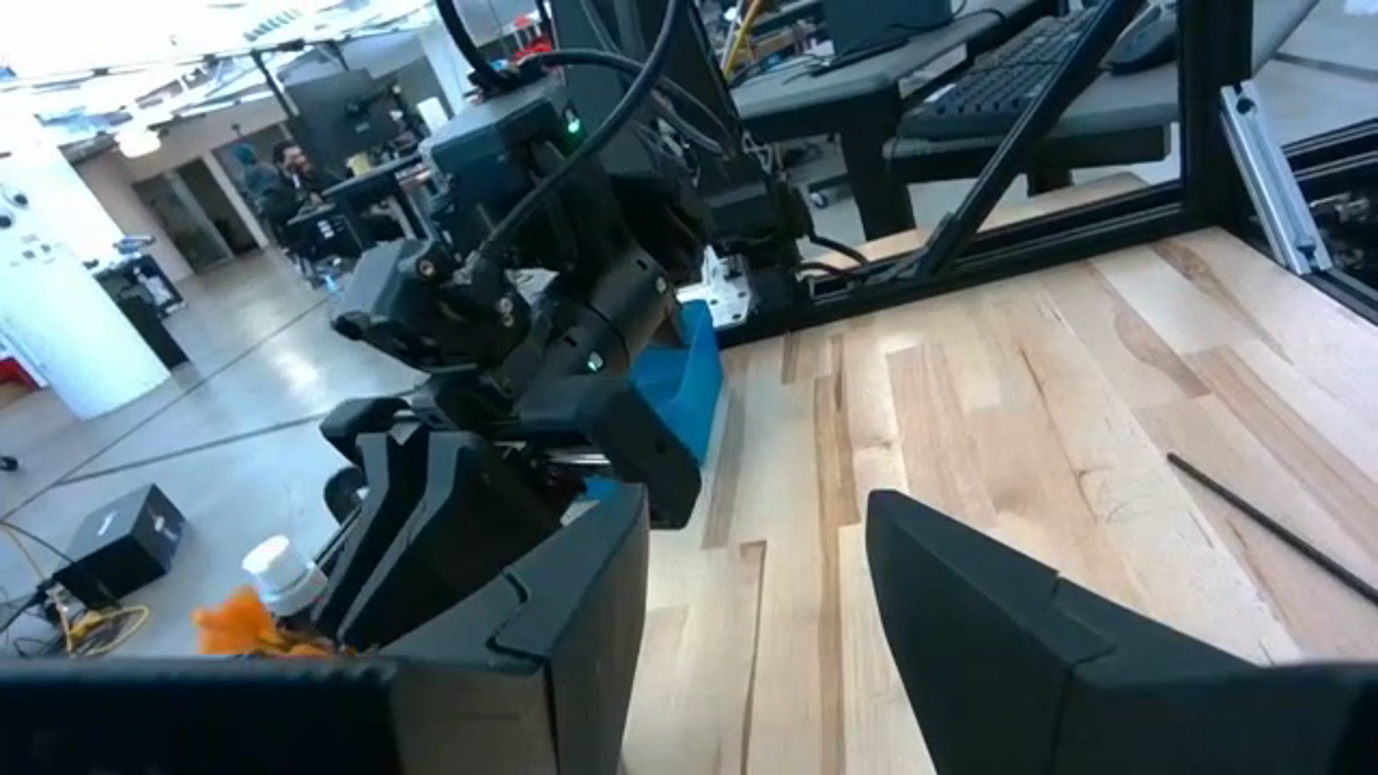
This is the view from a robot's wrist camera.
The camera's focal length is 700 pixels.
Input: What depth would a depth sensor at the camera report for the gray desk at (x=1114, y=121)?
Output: About 68.0 cm
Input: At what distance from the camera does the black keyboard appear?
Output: About 75.4 cm
